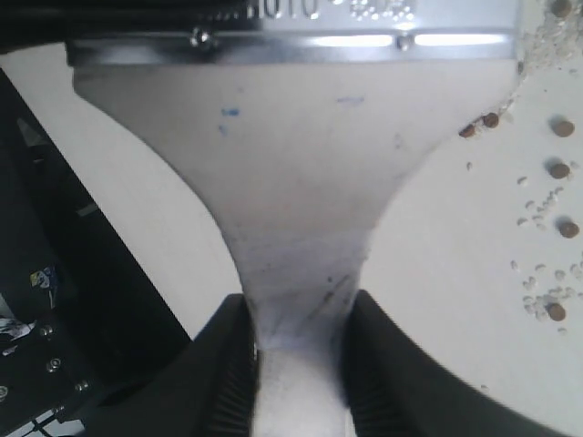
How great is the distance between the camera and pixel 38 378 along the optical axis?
348 mm

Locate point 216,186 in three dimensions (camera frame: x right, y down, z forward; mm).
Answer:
(-14, -3, 87)

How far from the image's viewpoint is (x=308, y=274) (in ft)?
0.303

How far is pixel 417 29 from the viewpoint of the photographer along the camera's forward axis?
0.263ft

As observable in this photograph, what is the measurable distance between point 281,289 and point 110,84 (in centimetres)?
5.1

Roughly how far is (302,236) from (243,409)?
0.140ft

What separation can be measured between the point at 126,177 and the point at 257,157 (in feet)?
0.900

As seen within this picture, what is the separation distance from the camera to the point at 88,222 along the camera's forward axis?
1.335ft

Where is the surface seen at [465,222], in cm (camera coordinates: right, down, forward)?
(9.2, 1.1, 23.5)

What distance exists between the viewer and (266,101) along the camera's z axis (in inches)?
3.23

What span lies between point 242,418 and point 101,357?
1.053ft

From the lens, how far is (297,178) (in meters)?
0.086

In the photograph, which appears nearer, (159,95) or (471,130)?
(159,95)

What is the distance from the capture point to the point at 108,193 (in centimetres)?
34.3

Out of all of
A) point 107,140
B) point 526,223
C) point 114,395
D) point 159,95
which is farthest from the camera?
point 114,395

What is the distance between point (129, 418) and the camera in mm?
67

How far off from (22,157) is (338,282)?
0.401 m

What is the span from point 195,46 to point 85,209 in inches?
14.35

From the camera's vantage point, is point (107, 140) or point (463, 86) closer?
point (463, 86)

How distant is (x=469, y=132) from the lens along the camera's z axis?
0.226m

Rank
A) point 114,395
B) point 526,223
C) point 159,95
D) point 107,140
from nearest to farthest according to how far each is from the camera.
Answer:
point 159,95
point 526,223
point 107,140
point 114,395

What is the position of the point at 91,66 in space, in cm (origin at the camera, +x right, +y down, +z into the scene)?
(-3.5, -2.4, 8.0)
